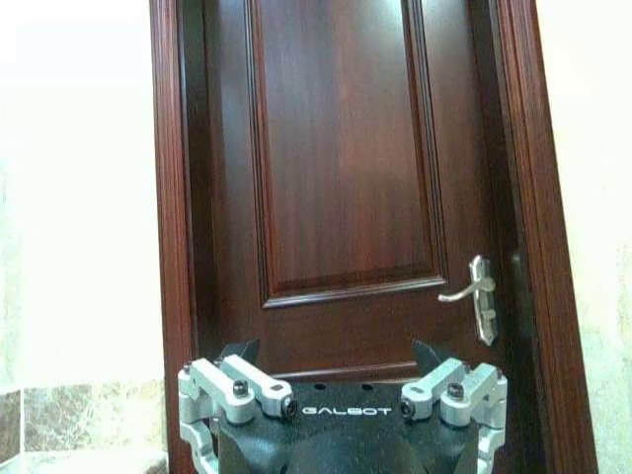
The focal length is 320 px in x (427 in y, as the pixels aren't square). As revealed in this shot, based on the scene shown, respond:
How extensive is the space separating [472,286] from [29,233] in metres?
1.081

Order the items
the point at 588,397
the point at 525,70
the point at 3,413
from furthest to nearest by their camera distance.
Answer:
the point at 3,413
the point at 525,70
the point at 588,397

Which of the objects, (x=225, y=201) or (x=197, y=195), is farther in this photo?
(x=225, y=201)

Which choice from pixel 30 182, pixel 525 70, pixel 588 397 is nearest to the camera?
pixel 588 397

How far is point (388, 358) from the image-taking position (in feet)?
2.455

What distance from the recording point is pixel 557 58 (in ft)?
2.071

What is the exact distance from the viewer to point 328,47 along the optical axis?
0.812 m

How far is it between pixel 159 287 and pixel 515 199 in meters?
0.815

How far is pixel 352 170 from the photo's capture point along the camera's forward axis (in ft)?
2.583

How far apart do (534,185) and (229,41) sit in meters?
0.766

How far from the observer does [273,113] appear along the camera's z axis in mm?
827

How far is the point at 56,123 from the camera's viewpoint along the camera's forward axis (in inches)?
33.43

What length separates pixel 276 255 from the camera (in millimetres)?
805

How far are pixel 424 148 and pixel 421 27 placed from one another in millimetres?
224

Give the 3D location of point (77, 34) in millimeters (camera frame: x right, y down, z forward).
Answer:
(-642, -409, 844)

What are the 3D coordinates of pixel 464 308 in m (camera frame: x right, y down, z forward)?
(0.327, 0.116, 0.727)

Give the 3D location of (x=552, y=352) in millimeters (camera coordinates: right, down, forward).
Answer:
(431, 155, 593)

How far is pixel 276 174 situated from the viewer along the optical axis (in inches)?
32.17

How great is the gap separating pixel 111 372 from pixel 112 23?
2.202 ft

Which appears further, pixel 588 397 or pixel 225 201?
pixel 225 201

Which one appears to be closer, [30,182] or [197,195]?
[197,195]

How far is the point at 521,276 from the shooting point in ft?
2.116

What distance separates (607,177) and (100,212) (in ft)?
3.724
